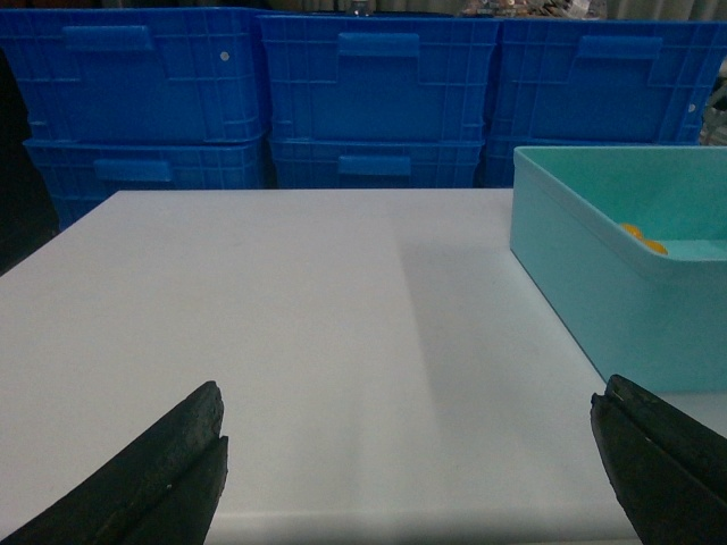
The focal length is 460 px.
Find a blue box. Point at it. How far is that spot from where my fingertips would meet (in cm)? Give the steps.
Where the fingertips would meet: pixel (413, 386), depth ≈ 10.0 cm
Blue box: pixel (352, 78), depth ≈ 59.8 cm
Forward = object depth - fingertip depth = 59.8 - 10.0 = 49.8 cm
Right of the fingertips ≈ -3.7 cm
Down from the fingertips ≈ -29.0 cm
Total distance = √(forward² + right² + down²) = √(49.8² + (-3.7)² + (-29.0)²) = 57.7 cm
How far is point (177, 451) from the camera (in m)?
0.079
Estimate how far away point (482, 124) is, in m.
0.637
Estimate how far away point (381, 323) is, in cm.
36.1
